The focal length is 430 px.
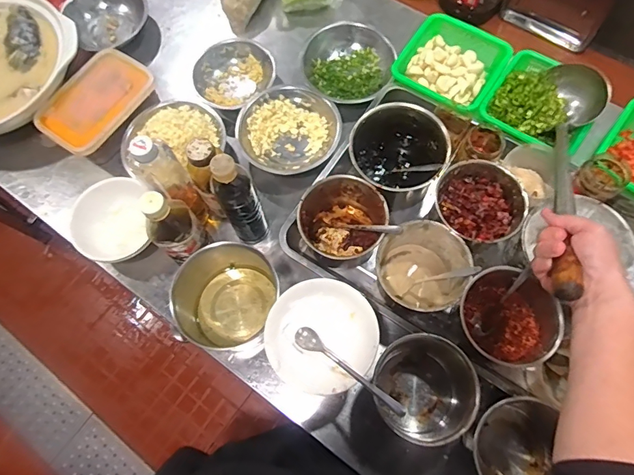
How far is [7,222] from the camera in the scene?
68.30 inches

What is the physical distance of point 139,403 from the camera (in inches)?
58.52

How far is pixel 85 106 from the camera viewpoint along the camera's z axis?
0.807 metres

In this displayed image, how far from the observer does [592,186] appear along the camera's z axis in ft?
2.083

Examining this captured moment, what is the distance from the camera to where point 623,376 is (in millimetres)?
376

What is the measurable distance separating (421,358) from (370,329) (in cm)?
13.0

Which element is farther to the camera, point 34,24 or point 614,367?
point 34,24

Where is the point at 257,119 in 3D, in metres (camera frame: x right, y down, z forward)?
(-0.113, -0.225, 0.816)

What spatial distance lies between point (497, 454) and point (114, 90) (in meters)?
0.907

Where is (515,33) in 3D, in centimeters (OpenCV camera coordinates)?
(94.5, -97.3, 204.6)

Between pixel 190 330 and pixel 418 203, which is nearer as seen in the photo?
pixel 190 330

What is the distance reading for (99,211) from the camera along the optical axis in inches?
29.72

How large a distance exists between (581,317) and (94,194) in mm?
747

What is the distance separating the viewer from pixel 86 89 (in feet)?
2.678

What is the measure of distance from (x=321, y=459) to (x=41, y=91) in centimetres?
81.1

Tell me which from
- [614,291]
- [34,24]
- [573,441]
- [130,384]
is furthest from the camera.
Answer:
[130,384]

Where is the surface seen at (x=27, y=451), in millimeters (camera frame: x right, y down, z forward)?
(-980, 725, 1451)

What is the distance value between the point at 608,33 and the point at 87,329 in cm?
241.1

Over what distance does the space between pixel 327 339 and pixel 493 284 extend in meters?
0.276

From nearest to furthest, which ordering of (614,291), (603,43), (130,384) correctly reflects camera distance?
(614,291) → (130,384) → (603,43)

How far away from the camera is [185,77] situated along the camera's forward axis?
0.921m

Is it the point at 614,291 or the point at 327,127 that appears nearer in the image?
the point at 614,291

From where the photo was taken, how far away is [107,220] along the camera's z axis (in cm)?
75.5
